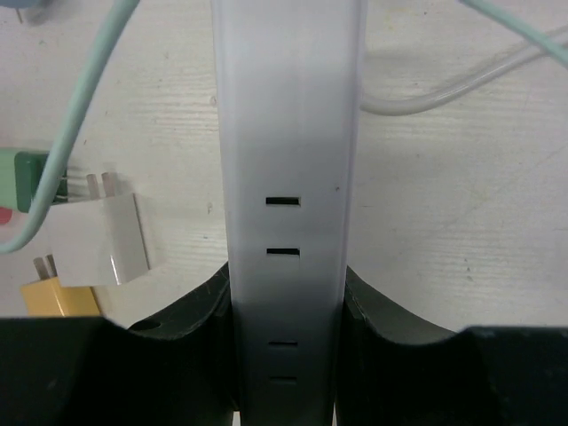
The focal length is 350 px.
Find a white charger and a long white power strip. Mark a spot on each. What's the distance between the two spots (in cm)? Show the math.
White charger: at (95, 234), depth ≈ 21.5 cm
Long white power strip: at (290, 53), depth ≈ 7.0 cm
Offset in the image plane ≈ 12.9 cm
Depth offset = 21.5 - 7.0 = 14.5 cm
Total distance = sqrt(offset in the image plane^2 + depth offset^2) = sqrt(12.9^2 + 14.5^2) = 19.4 cm
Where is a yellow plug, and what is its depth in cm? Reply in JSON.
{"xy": [48, 299], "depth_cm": 23.8}
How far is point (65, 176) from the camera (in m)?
0.247
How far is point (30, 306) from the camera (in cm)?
24.4
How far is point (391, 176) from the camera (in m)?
0.190
